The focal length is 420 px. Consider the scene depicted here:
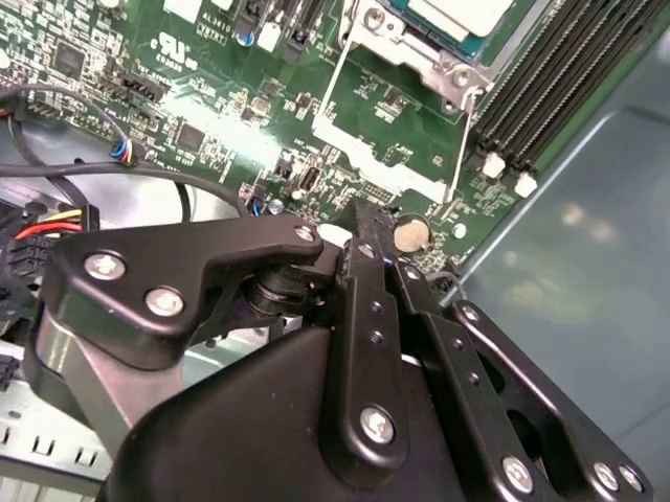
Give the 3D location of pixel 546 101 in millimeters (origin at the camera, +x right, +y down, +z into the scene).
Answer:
(99, -68, 191)

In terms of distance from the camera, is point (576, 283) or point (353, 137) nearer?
point (576, 283)

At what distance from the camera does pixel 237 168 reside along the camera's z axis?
208 millimetres

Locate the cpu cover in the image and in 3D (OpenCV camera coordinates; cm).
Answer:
(389, 42), at (2.4, -8.7, 17.3)

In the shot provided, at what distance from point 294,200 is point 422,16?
103 mm

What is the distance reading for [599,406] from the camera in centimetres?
14.0

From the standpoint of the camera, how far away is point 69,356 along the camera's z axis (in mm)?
67

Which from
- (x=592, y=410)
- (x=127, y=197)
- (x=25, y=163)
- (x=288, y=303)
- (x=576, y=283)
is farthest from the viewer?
(x=127, y=197)

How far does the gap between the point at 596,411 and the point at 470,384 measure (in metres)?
0.089

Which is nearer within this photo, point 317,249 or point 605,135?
point 317,249

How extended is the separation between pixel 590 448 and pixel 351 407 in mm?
59

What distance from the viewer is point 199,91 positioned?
188 millimetres

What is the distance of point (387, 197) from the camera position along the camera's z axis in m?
0.218

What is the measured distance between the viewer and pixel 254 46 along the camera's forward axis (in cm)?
17.9

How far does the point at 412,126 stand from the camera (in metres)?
0.199

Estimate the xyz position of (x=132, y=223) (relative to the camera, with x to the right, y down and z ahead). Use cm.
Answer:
(-11.6, -1.5, 23.7)

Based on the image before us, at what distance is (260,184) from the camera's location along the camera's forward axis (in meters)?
0.213
